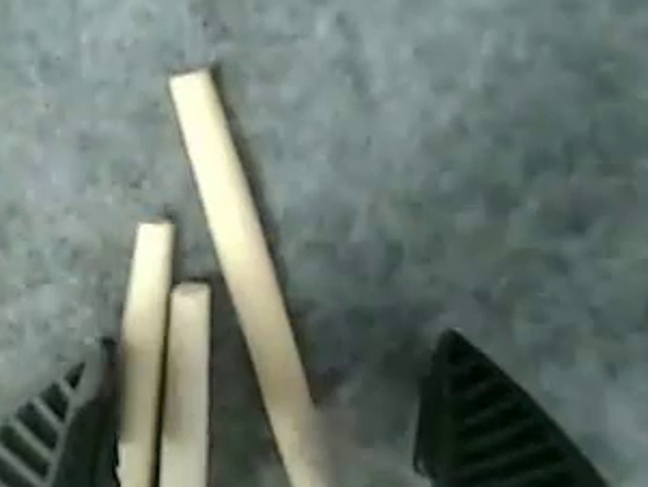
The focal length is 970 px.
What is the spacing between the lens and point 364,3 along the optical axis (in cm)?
11.1

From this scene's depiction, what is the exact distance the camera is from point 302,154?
0.12 meters

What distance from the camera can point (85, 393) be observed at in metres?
0.11

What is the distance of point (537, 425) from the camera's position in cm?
10.9

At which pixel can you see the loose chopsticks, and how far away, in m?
(231,229), 0.113 m

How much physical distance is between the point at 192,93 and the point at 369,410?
0.05 metres

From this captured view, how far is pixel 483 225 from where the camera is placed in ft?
0.40

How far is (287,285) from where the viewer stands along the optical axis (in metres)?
0.12

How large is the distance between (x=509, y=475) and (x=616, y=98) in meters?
0.05

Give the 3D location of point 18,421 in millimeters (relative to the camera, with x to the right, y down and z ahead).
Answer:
(-34, 20, 105)

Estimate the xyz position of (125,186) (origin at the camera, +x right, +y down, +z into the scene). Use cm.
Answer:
(-2.3, -0.7, 11.2)

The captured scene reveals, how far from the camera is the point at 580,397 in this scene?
13.0cm

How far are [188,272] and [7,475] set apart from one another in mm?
32

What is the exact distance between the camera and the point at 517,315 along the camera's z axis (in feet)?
0.41
